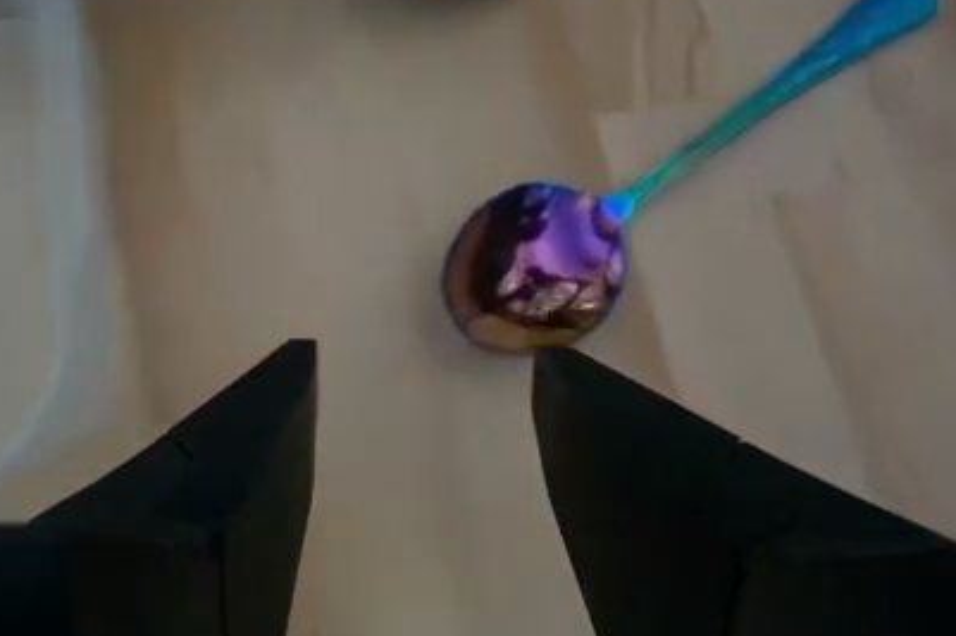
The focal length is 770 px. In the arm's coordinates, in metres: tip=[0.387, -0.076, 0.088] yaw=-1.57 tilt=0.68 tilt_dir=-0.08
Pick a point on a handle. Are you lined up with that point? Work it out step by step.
Handle: at (897, 5)
Going straight down, the gripper lands at: (389, 442)
Error right in the image ~ 0.163 m
Error up in the image ~ 0.135 m
Image right, in the arm's axes = (cos(yaw), sin(yaw)) = (cos(-1.57), sin(-1.57)) = (0.001, -1.000)
Image up, in the arm's axes = (-sin(yaw), cos(yaw)) = (1.000, 0.001)
Move = error right * image right + error up * image up = 0.163 * (0.001, -1.000) + 0.135 * (1.000, 0.001) = (0.135, -0.163) m
Target = tip + move = (0.387, -0.076) + (0.135, -0.163) = (0.522, -0.239) m
Distance to move = sqrt(0.135**2 + (-0.163)**2) = 0.212 m
Lined up (within 0.02 m)? 0.212 >= 0.02, so no
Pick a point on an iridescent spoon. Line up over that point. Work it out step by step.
Iridescent spoon: at (537, 263)
Going straight down, the gripper lands at: (389, 442)
Error right in the image ~ 0.033 m
Error up in the image ~ 0.038 m
Image right, in the arm's axes = (cos(yaw), sin(yaw)) = (cos(-1.57), sin(-1.57)) = (0.001, -1.000)
Image up, in the arm's axes = (-sin(yaw), cos(yaw)) = (1.000, 0.001)
Move = error right * image right + error up * image up = 0.033 * (0.001, -1.000) + 0.038 * (1.000, 0.001) = (0.038, -0.033) m
Target = tip + move = (0.387, -0.076) + (0.038, -0.033) = (0.425, -0.109) m
Distance to move = sqrt(0.038**2 + (-0.033)**2) = 0.050 m
Lined up before the move (within 0.02 m)? 0.050 >= 0.02, so no
